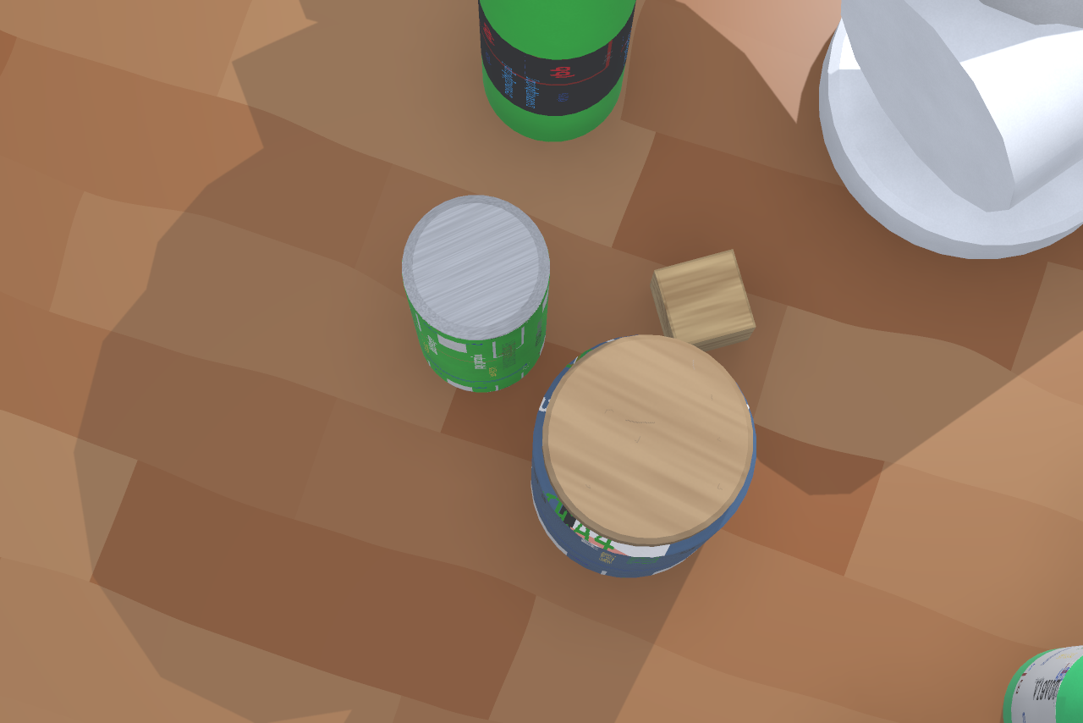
distance from camera to the can located at (478, 291): 74.6 cm
direct distance the cube located at (703, 301)–the spot at (1027, 105): 17.1 cm
the spot at (129, 632) ↔ the can located at (478, 291) distance: 22.8 cm
closest between the cube located at (703, 301) and the jar located at (640, 455): The jar
